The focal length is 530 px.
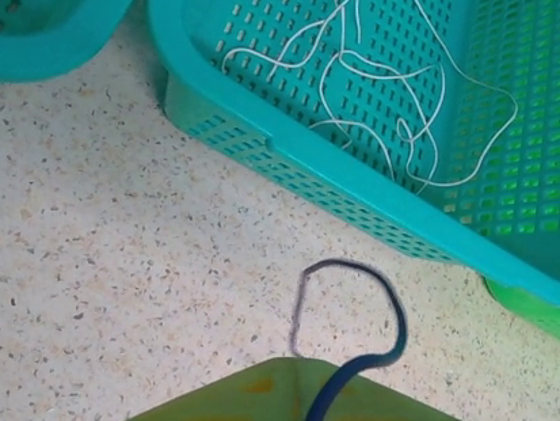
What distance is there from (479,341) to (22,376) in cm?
29.4

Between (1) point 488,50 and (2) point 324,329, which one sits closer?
(2) point 324,329

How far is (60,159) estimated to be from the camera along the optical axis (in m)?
0.26

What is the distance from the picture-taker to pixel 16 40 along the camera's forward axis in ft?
0.49

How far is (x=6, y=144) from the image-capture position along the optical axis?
0.24 meters

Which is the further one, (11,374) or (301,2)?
(301,2)

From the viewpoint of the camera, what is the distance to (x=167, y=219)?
0.908 ft

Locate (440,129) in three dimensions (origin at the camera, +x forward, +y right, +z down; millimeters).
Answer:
(390, 119, -60)

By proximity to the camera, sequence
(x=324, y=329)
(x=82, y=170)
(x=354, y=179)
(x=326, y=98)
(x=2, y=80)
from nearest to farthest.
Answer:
(x=2, y=80) < (x=354, y=179) < (x=82, y=170) < (x=324, y=329) < (x=326, y=98)

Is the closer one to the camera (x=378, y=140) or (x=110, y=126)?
(x=110, y=126)

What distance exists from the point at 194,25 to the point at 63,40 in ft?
0.51

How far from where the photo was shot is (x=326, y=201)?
11.79 inches

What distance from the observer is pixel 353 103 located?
1.163ft

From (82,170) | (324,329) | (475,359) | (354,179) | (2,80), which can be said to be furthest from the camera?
(475,359)

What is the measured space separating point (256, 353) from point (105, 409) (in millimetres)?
81

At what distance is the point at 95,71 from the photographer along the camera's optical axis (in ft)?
0.90

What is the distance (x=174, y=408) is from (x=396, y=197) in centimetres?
16.1

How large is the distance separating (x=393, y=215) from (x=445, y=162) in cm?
18.2

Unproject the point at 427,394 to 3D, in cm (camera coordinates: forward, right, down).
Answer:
(34.2, 9.6, 11.9)

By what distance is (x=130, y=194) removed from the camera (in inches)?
10.61

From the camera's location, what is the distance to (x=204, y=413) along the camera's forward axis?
2.83 inches

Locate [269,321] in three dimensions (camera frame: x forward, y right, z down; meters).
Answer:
(0.295, -0.006, 0.061)

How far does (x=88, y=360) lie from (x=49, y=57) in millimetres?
145
